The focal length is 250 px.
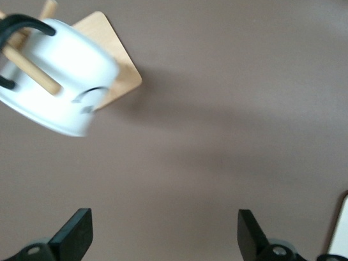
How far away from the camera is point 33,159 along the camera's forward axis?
1.720 feet

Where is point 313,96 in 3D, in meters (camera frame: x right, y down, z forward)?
(0.303, -0.073, 0.524)

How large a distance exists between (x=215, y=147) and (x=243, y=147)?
61 mm

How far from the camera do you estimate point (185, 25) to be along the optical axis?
49.4 cm

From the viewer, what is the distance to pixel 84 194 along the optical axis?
53.9 cm

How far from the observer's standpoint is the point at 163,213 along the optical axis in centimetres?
55.1

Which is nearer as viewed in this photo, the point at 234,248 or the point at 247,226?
the point at 247,226

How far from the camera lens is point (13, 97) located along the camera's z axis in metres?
0.22

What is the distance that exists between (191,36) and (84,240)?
0.45m

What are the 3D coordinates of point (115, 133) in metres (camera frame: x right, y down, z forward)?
(-0.121, 0.005, 0.522)

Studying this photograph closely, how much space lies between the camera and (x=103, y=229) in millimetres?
552

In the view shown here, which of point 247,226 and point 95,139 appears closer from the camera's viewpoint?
point 247,226

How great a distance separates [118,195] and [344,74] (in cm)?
55.5

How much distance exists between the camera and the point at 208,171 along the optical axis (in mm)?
541

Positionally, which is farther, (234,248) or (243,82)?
(234,248)

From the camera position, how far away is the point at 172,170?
53.8 centimetres

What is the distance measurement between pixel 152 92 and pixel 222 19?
8.09 inches

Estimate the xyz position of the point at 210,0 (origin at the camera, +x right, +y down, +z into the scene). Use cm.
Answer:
(7.3, -25.9, 48.8)

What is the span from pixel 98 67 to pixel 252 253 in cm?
20.2

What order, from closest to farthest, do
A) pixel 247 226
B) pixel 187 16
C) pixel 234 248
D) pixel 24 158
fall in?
pixel 247 226, pixel 187 16, pixel 24 158, pixel 234 248

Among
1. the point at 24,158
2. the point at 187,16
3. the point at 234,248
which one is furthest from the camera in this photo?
the point at 234,248

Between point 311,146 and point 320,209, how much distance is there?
15.5 centimetres

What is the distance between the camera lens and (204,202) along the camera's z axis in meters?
0.55
